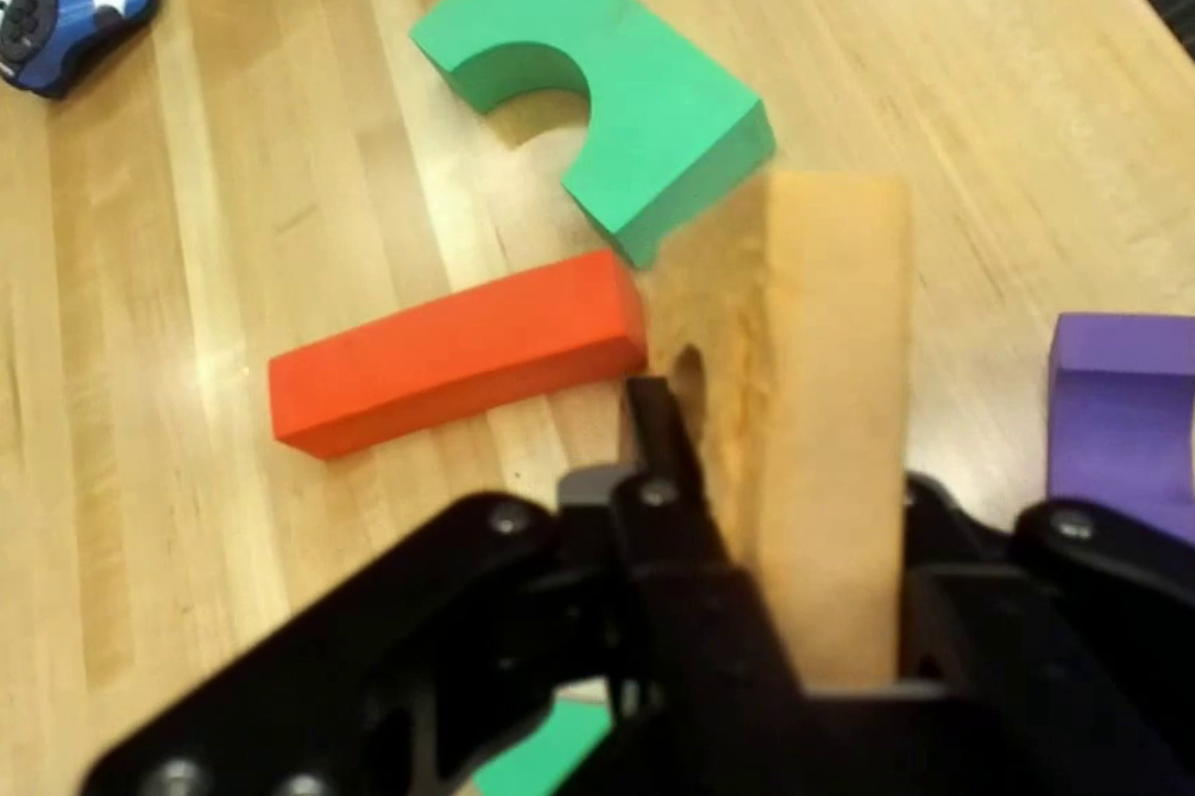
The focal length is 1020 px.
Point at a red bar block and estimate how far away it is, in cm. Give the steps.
Position in the image: (462, 350)
Edge pixels: (438, 298), (470, 416)
Apparent size = √((470 − 438)² + (416 − 298)²) = 122 px
Physical size ≈ 5.0 cm
Depth = focal length × physical size / apparent size = 1020 × 5.0 / 122 = 41.8 cm
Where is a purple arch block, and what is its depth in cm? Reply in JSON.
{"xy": [1128, 420], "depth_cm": 30.7}
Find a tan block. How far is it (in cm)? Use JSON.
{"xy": [837, 392], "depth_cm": 11.5}
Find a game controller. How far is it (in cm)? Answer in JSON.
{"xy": [52, 10], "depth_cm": 54.2}
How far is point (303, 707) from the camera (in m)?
0.09
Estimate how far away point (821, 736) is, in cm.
7.8
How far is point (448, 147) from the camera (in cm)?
47.0
